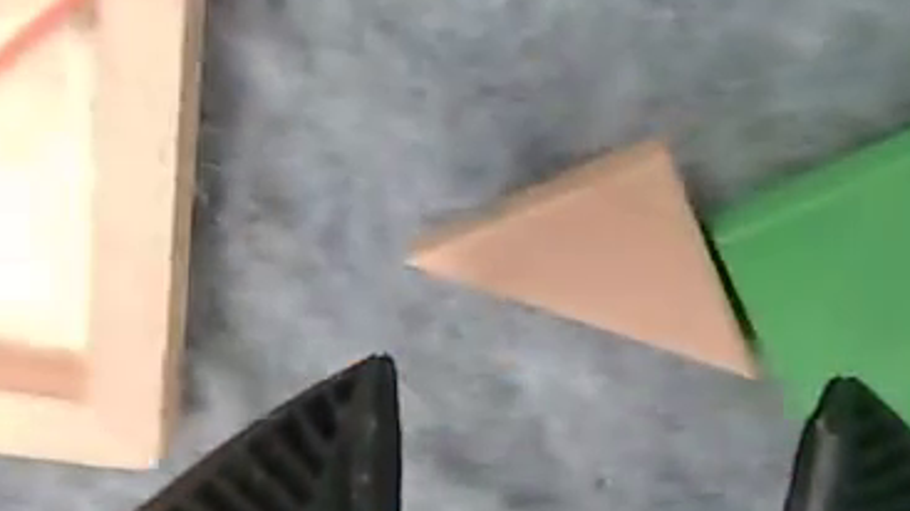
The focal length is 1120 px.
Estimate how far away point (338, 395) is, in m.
0.114
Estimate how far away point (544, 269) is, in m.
0.138
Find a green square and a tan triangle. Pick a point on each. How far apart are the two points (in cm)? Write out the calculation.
Green square: at (901, 269), depth: about 13.7 cm
Tan triangle: at (606, 259), depth: about 13.7 cm
Difference across the image: about 3.6 cm
Depth difference = 13.7 - 13.7 = 0.0 cm
Straight-line distance = sqrt(difference across the image^2 + depth difference^2) = sqrt(3.6^2 + 0.0^2) = 3.6 cm
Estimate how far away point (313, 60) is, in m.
0.135
